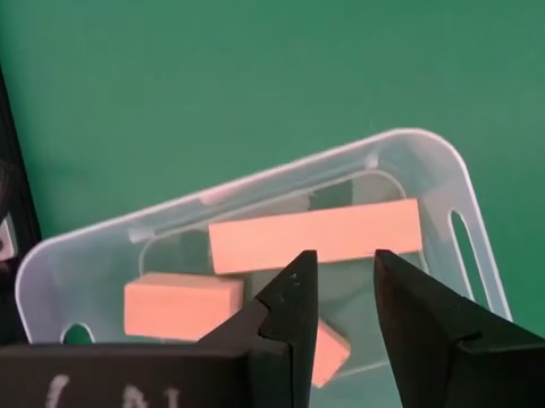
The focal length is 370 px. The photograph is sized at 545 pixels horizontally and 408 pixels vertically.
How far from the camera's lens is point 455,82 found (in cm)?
21.2

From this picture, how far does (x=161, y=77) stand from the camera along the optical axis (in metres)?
0.236

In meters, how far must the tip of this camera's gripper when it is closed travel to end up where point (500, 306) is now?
0.082

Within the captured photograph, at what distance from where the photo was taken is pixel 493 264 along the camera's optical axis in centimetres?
13.8

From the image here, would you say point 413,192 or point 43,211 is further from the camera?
point 43,211

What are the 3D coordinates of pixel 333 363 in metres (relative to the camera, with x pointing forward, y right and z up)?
(0.206, 0.035, -0.091)

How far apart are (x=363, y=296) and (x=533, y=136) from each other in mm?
142

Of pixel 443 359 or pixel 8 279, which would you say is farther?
pixel 8 279

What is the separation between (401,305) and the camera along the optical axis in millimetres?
78

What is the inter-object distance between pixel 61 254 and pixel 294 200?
0.407ft

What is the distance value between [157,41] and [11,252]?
0.154 metres

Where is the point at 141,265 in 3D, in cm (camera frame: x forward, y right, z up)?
(24.3, -8.3, -4.0)

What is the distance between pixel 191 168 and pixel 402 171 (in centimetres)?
13.1

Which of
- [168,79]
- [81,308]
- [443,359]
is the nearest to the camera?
[443,359]

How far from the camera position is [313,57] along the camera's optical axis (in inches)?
8.78

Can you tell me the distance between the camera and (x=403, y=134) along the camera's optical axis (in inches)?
5.49

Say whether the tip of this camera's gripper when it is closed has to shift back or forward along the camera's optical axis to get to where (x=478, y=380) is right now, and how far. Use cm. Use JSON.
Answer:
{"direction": "back", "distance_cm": 6.0}

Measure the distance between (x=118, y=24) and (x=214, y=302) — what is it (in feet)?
0.589

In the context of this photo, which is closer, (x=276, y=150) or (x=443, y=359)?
(x=443, y=359)

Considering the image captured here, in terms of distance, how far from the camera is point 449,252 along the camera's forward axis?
0.215 meters

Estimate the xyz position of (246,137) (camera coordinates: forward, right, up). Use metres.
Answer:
(0.230, -0.015, 0.041)

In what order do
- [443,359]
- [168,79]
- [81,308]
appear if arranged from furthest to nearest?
1. [168,79]
2. [81,308]
3. [443,359]

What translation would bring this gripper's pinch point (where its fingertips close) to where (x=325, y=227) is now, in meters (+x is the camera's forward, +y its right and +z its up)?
(0.096, 0.008, 0.007)

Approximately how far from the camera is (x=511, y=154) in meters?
0.209

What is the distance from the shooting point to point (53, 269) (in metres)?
0.185

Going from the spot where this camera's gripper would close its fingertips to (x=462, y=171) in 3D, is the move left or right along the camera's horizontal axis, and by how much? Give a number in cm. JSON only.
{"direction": "right", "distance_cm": 5.2}

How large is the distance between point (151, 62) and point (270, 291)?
20.5 centimetres
